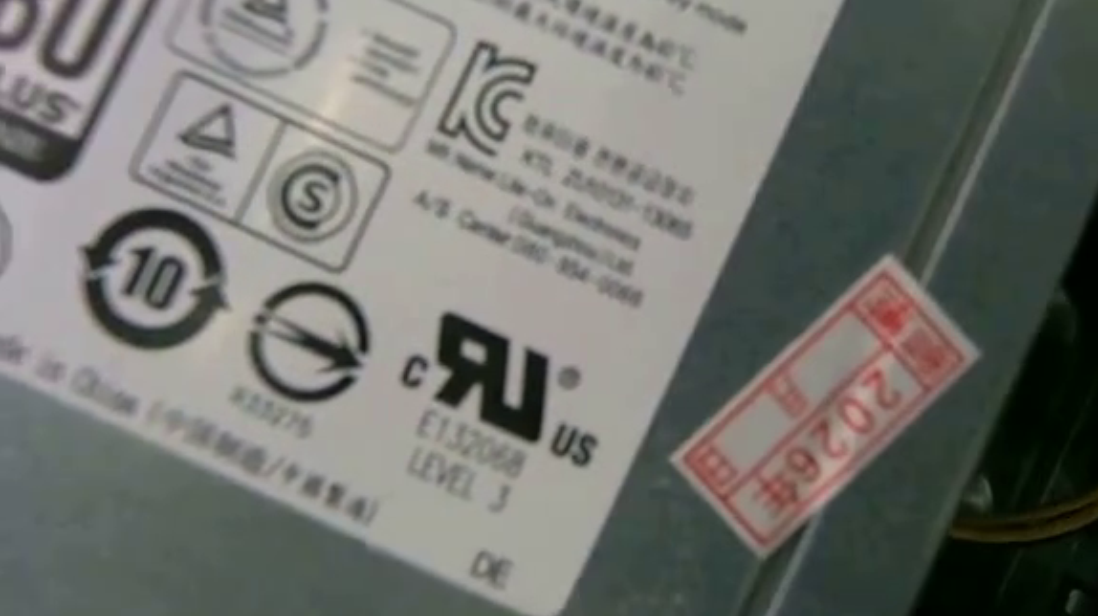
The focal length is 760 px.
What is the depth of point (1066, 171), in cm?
3.8
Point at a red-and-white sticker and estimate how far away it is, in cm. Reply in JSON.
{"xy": [875, 360], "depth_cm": 3.8}
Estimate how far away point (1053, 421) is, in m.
0.19
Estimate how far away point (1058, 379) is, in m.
0.19
